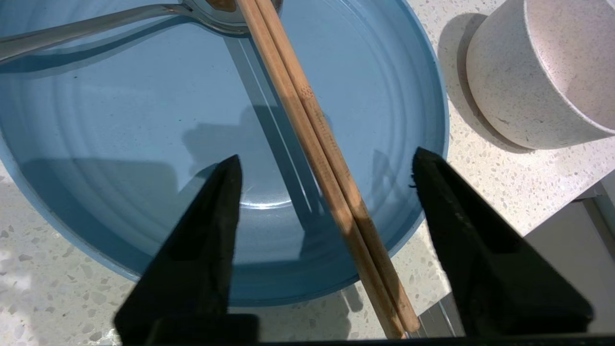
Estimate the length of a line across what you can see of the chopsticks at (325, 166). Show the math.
Physical span ≈ 1.4 cm
Edges: (313, 172), (343, 158)
Span in the image = √((343 - 313)² + (172 - 158)²) = 33 px
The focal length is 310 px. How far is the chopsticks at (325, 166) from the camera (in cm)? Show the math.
Distance from the camera = focal length · physical span / span in the image = 310 · 1.4 / 33 = 13.2 cm
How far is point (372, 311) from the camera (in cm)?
15.4
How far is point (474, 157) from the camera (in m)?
0.206
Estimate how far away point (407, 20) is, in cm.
17.7
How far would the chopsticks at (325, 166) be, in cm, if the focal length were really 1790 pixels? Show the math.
Distance from the camera = focal length · physical span / span in the image = 1790 · 1.4 / 33 = 75.9 cm
